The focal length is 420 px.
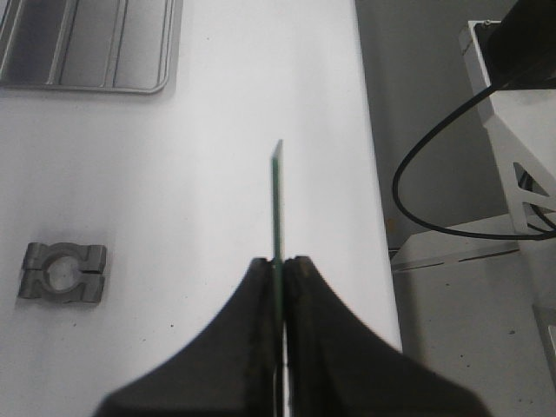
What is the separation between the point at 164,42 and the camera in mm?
387

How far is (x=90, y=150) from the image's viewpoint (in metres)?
0.34

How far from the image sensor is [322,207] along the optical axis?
1.134 ft

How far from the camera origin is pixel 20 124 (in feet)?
1.13

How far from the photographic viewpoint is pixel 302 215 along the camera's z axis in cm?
34.1

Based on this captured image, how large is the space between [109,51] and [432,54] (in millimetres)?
1157

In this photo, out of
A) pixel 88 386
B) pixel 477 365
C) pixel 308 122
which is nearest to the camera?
pixel 88 386

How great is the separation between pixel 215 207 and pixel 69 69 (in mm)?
174

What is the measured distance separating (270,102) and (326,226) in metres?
0.12

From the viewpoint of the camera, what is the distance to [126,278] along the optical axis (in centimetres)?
30.8

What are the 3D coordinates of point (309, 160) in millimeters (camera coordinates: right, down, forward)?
(26, -24, 361)

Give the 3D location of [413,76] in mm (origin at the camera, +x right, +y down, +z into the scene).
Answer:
(399, -334, 1272)

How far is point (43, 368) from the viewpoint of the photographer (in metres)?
0.28

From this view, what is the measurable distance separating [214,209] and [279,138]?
0.277 feet

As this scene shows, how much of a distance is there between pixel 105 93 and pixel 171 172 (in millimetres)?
93

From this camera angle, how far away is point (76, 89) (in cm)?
35.7

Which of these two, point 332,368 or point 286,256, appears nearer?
point 332,368

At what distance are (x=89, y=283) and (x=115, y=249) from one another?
0.03m

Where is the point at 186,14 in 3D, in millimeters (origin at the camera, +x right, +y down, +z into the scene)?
(-87, -165, 406)

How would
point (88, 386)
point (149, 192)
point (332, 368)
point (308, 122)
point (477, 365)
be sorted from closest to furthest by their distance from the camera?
point (332, 368) → point (88, 386) → point (149, 192) → point (308, 122) → point (477, 365)

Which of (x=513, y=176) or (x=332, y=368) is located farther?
(x=513, y=176)

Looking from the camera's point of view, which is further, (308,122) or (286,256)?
(308,122)

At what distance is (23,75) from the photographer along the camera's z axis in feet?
1.18
